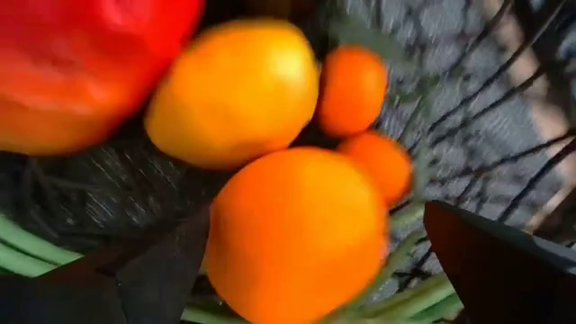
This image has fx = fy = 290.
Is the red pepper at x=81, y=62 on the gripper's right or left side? left
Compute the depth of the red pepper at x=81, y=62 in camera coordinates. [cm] 9.1
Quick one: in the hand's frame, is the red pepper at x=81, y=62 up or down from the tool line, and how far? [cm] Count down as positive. -5.3
